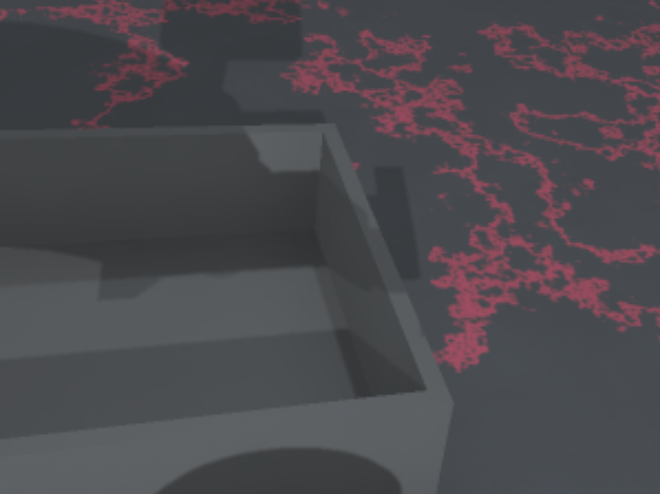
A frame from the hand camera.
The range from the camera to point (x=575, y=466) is 15.6 inches.
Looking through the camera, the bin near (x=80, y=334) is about 17.2 inches away.
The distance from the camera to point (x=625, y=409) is 16.7 inches.
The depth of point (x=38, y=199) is 18.5 inches.
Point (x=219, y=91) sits 24.6 inches from the camera.
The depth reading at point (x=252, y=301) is 18.2 inches.
